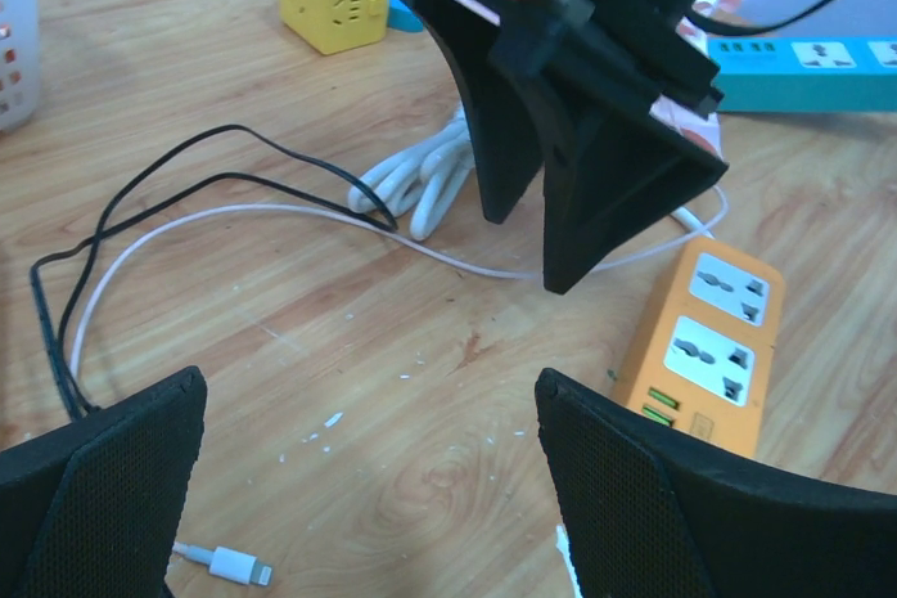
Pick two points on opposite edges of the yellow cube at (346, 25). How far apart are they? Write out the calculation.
Real span: about 7.5 cm
Edge pixels: (287, 25), (386, 25)
Span in the image = 386 - 287 = 99 px
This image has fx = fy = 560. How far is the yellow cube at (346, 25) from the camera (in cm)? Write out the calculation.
Depth = focal length * real span / span in the image = 560 * 7.5 / 99 = 42.4 cm
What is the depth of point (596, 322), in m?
0.279
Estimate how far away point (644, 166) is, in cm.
19.8
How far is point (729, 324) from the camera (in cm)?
24.5
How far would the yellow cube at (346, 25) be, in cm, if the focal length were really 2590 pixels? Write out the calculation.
Depth = focal length * real span / span in the image = 2590 * 7.5 / 99 = 196.2 cm
